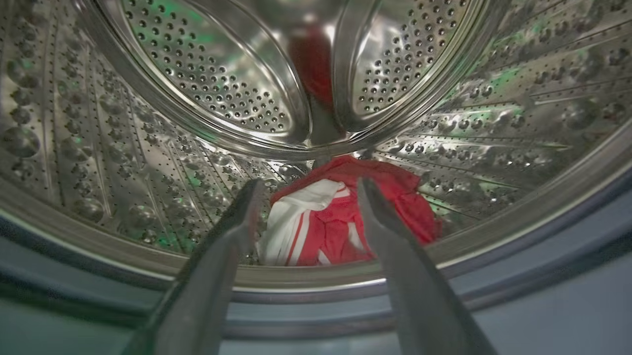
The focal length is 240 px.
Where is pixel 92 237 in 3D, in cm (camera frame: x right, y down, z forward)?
(-13.1, 4.0, 13.7)

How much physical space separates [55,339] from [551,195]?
0.278 metres

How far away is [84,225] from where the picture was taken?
136 millimetres

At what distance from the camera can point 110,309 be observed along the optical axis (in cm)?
12.6

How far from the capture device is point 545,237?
0.134 meters

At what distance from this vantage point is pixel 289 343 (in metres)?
0.155

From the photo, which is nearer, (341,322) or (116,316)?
(116,316)

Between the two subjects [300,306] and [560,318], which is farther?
[300,306]

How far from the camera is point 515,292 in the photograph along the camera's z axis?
130mm

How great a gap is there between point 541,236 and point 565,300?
0.037m

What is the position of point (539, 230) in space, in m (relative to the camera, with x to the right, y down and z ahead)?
(0.134, 0.037, 0.139)

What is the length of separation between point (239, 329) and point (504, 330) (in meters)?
0.158

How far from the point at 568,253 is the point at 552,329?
0.131ft

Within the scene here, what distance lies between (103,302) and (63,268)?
0.028m

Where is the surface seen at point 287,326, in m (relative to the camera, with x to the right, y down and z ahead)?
(-0.019, 0.108, 0.165)

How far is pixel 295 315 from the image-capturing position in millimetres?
171

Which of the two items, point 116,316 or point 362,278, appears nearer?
point 116,316

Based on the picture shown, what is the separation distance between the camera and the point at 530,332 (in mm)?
116

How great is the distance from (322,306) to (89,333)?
13.5 cm

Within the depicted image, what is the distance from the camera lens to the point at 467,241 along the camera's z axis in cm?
17.1

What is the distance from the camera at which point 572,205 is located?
0.131m
